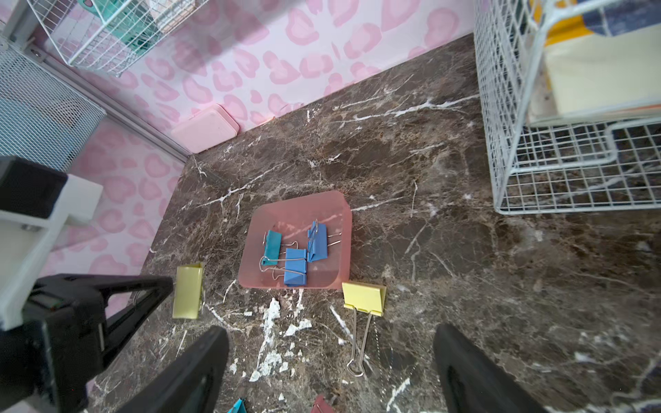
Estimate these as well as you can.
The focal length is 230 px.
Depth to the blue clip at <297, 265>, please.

The depth is 350 millimetres.

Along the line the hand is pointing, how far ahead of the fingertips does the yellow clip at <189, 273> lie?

About 128 millimetres, forward only.

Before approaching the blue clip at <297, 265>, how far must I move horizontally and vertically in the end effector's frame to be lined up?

In gripper coordinates, pointing the fingers straight at the blue clip at <297, 265> calls for a shift of 48 millimetres left and 142 millimetres down.

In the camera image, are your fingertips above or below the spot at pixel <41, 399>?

The fingertips appear above the spot at pixel <41, 399> in the camera image.

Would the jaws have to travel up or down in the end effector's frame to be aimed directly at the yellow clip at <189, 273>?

In gripper coordinates, pointing straight at the yellow clip at <189, 273> requires the gripper to move down.

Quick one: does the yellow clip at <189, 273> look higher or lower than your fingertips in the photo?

The yellow clip at <189, 273> is higher in the photo.

